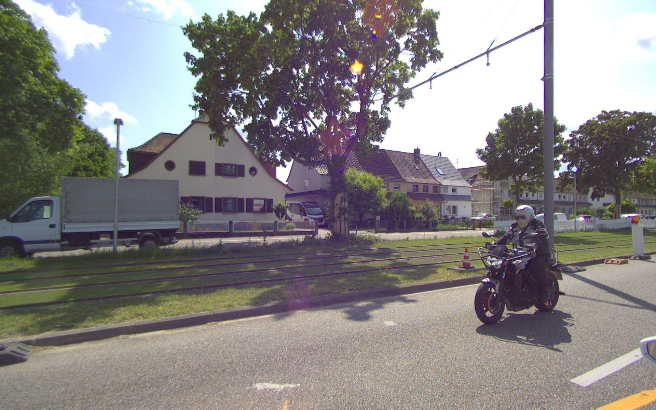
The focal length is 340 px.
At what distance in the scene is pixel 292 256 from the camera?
11276 millimetres

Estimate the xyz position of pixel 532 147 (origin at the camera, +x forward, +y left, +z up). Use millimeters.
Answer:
(24713, -14866, 4245)

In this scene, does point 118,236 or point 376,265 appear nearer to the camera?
point 376,265

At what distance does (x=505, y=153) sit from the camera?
82.5 feet

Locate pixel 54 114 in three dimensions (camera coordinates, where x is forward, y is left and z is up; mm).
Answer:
(11456, 9414, 3040)

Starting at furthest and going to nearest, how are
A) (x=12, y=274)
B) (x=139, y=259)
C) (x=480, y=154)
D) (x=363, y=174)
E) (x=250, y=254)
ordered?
(x=363, y=174), (x=480, y=154), (x=250, y=254), (x=139, y=259), (x=12, y=274)

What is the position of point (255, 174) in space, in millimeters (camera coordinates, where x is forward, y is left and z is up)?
(29569, 6569, 2758)

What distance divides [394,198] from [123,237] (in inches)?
1017

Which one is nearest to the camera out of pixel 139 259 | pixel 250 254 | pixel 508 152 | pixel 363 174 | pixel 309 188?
pixel 139 259

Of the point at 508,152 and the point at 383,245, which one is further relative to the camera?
the point at 508,152

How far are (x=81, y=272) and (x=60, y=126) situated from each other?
21.3 ft

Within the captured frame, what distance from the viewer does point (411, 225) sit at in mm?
31180

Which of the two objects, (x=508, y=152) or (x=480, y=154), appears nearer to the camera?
(x=508, y=152)

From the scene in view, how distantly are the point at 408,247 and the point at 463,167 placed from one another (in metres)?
51.6

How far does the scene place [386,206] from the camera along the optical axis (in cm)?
3469

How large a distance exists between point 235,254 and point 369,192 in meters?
24.1

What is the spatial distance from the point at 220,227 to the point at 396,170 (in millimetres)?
26491

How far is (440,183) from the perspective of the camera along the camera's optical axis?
47379mm

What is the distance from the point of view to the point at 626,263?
10321 mm

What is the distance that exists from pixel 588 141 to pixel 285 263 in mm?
37568

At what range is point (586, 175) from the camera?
111ft

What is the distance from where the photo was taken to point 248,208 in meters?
29.1

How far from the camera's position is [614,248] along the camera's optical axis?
13266mm
